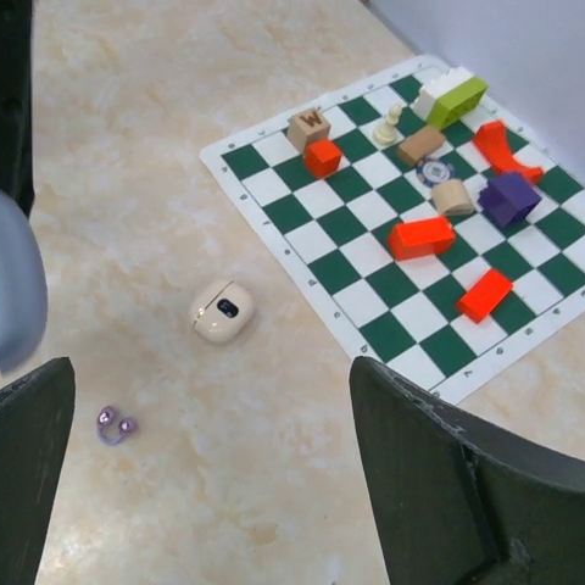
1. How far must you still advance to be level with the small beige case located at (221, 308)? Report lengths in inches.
Approx. 7.5 in
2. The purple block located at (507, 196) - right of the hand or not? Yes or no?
Yes
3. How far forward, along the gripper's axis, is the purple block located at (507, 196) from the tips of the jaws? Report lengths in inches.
Approx. 12.1 in
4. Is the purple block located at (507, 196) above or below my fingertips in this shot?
Above
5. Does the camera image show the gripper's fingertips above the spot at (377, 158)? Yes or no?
No
